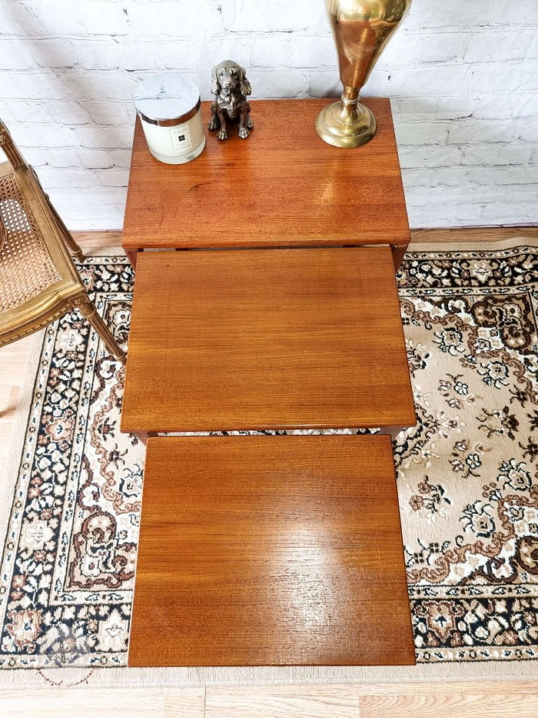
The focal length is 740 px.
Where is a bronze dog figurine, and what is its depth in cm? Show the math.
Position in the image: (230, 99)
Opposite edges: (227, 138), (228, 60)
Span in pixels = √((228 - 227)² + (138 - 60)²) = 78 px
True span ≈ 12.9 cm
Distance = focal length · true span / span in pixels = 740 · 12.9 / 78 = 122.4 cm
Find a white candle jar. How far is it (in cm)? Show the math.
Position in the image: (171, 117)
Opposite edges: (158, 75), (183, 161)
Span in pixels = √((183 - 158)² + (161 - 75)²) = 90 px
True span ≈ 14.7 cm
Distance = focal length · true span / span in pixels = 740 · 14.7 / 90 = 120.9 cm
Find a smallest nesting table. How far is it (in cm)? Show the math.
Position in the image: (270, 553)
Opposite edges: (138, 553), (401, 556)
Span in pixels = √((401 - 138)² + (556 - 553)²) = 263 px
True span ≈ 39.5 cm
Distance = focal length · true span / span in pixels = 740 · 39.5 / 263 = 111.1 cm
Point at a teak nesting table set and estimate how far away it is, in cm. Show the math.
Position in the image: (267, 369)
Opposite edges: (267, 661), (271, 103)
Span in pixels = √((271 - 267)² + (661 - 103)²) = 558 px
True span ≈ 88.4 cm
Distance = focal length · true span / span in pixels = 740 · 88.4 / 558 = 117.2 cm
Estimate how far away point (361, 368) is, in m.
1.183
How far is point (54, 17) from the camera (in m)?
1.244
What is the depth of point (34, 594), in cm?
144.8
